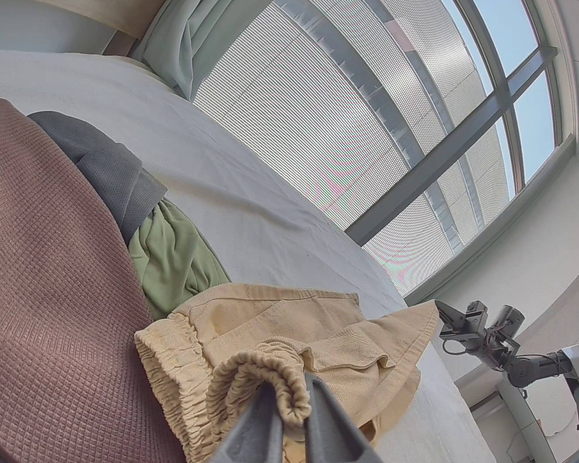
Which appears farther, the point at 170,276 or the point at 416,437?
the point at 416,437

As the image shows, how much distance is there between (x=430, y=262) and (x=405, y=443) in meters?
1.96

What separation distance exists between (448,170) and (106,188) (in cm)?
184.5

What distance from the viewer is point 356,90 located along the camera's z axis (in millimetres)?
1062

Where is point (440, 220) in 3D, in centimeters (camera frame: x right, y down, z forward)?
(121.6, -11.5, 162.0)

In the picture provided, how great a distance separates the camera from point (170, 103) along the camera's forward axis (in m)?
0.59

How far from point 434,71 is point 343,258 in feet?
4.31

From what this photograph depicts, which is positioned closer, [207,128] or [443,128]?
[207,128]

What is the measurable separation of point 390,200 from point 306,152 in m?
0.67

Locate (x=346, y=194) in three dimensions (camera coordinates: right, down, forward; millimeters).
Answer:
(358, -238, 1407)

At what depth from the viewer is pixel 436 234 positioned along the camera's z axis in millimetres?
1681

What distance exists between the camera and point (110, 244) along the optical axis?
11.2cm

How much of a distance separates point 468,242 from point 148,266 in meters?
2.46

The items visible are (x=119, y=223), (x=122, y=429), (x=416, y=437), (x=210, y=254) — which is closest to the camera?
(x=122, y=429)

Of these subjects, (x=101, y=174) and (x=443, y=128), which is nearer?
(x=101, y=174)

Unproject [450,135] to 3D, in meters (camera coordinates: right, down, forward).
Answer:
(1.091, -0.682, 1.298)

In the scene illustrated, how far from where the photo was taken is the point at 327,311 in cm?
32.6

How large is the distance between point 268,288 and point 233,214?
0.16 meters

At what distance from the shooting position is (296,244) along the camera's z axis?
49.3 cm

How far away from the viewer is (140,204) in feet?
0.50

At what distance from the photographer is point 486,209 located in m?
1.68

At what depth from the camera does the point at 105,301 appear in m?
0.09

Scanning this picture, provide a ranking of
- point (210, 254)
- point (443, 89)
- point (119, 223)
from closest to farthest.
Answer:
point (119, 223), point (210, 254), point (443, 89)
